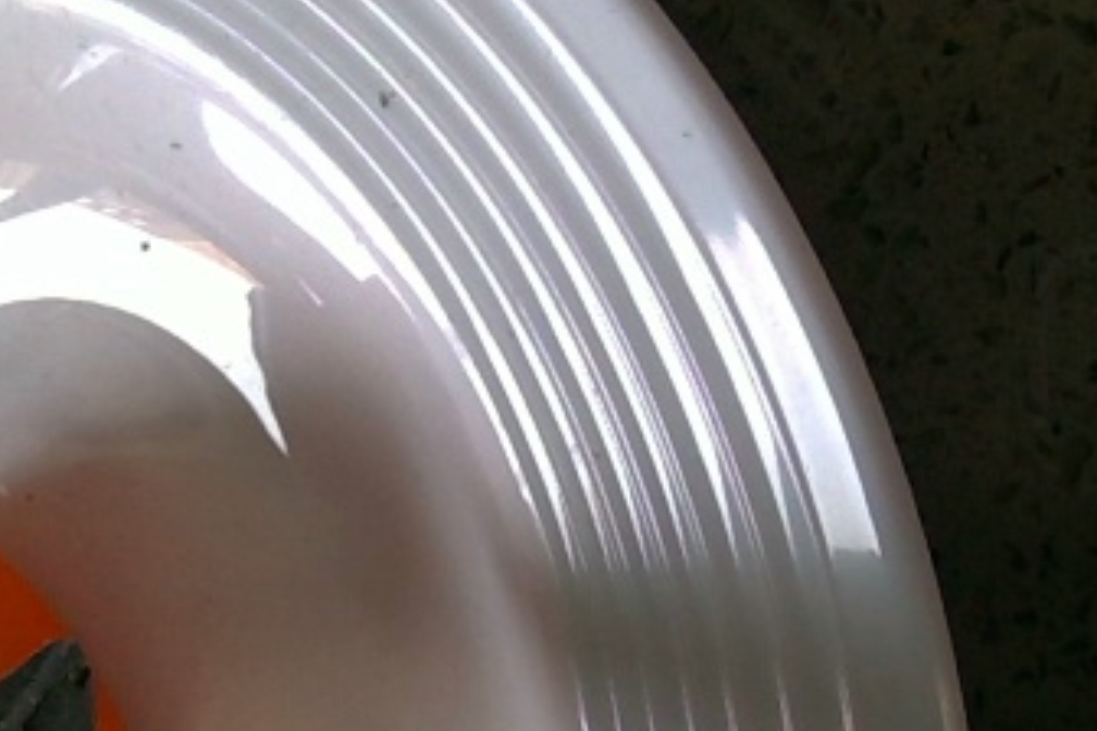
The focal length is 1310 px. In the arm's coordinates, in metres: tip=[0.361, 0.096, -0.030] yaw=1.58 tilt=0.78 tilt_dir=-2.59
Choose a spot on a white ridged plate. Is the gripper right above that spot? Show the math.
White ridged plate: pixel (57, 115)
Spot straight below the gripper: (628, 685)
Error right in the image ≈ -0.064 m
Error up in the image ≈ 0.054 m
Image right, in the arm's axes = (cos(yaw), sin(yaw)) = (cos(1.58), sin(1.58)) = (-0.009, 1.000)
Image up, in the arm's axes = (-sin(yaw), cos(yaw)) = (-1.000, -0.009)
Move = error right · image right + error up · image up = -0.064 · (-0.009, 1.000) + 0.054 · (-1.000, -0.009) = (-0.053, -0.064) m
Target = tip + move = (0.361, 0.096) + (-0.053, -0.064) = (0.308, 0.032) m
Distance to move = √((-0.053)² + (-0.064)²) = 0.083 m
Lined up (within 0.02 m)? 0.083 ≥ 0.02, so no
